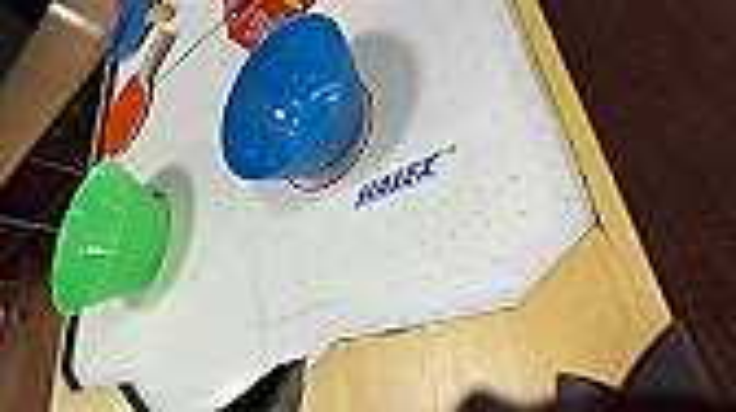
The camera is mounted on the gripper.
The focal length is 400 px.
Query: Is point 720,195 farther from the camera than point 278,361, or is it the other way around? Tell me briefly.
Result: Point 720,195, I'd say.
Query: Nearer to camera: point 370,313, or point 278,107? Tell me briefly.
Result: Point 370,313, by the look of it.
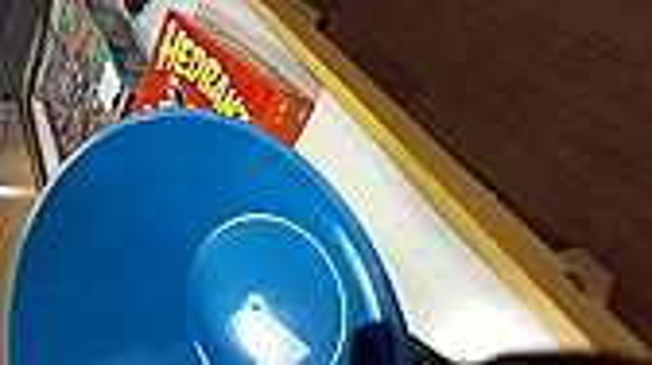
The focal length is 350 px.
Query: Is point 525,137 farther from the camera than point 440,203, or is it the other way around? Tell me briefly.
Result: Point 525,137, I'd say.
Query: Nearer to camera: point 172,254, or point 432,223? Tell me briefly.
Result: Point 172,254, by the look of it.
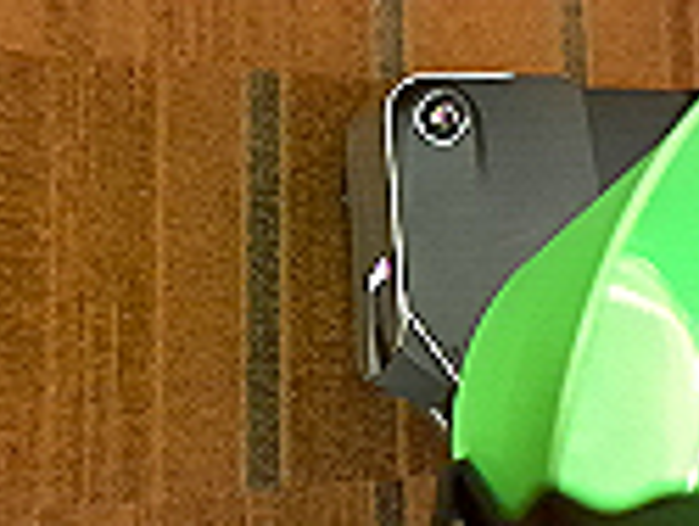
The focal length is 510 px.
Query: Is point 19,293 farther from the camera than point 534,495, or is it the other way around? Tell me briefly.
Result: Point 19,293, I'd say.
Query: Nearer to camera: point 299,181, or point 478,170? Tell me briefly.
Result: Point 478,170, by the look of it.
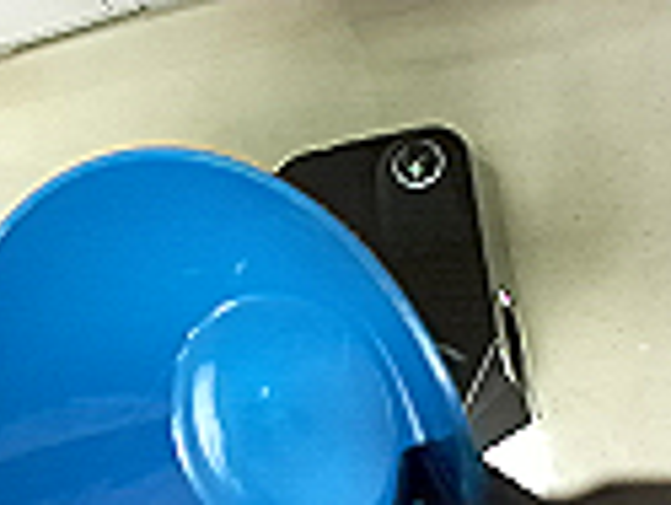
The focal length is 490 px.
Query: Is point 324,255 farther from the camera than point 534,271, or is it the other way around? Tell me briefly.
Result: Point 534,271, I'd say.
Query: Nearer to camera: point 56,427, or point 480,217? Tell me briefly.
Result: Point 56,427, by the look of it.
